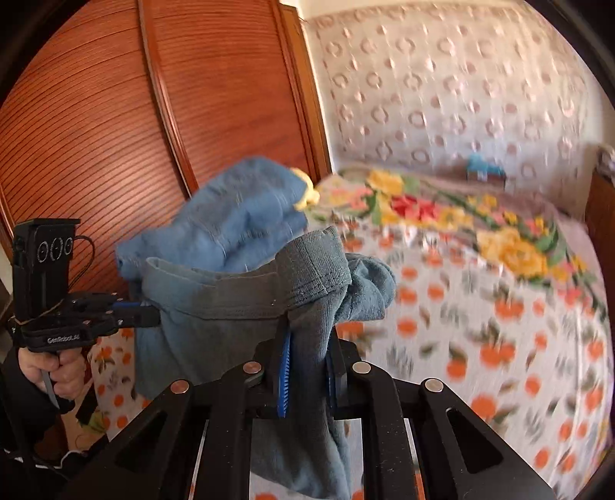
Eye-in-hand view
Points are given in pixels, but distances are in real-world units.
spatial distance the point at (261, 208) to the point at (200, 159)	65.0 centimeters
the point at (124, 261) to the point at (157, 413) dist	31.1 centimeters
distance camera to the point at (124, 261)	26.7 centimeters
the point at (373, 217) observed depth	86.2 centimeters
the point at (314, 373) depth estimate	9.1 centimeters
